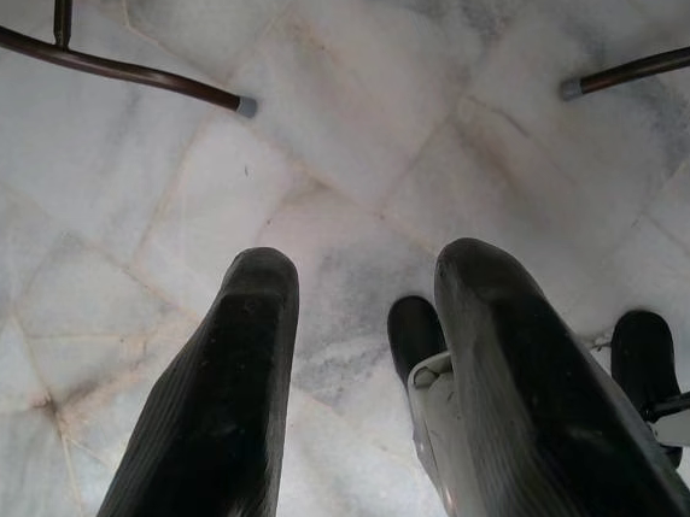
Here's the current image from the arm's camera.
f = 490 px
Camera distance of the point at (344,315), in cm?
Approximately 65.8cm.
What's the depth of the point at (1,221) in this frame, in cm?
About 69.1cm from the camera.
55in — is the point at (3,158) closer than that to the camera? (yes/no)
Yes.
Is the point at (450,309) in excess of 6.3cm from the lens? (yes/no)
Yes.
